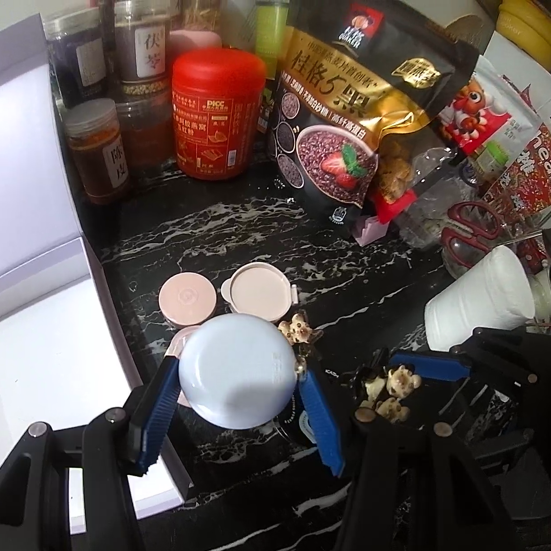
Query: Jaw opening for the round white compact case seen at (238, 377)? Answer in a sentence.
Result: Edge to edge, the round white compact case seen at (238, 377) spans 4.7 cm.
